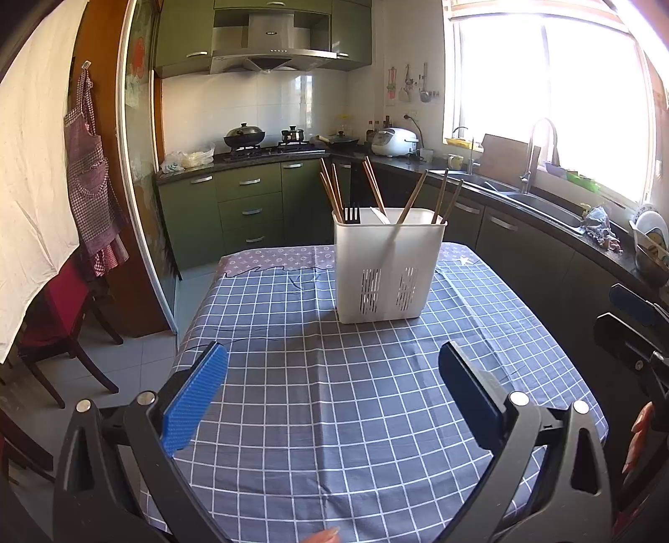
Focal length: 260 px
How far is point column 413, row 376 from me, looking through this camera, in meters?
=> Looks like 0.293 m.
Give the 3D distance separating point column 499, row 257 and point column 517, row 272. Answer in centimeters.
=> About 9.8 cm.
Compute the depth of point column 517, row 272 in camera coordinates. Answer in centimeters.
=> It's 78.3 cm away.
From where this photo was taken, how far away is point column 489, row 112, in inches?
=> About 45.8 in.
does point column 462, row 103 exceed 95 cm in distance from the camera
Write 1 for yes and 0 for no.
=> 1
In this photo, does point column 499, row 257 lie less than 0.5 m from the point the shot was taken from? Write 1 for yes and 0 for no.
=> 0
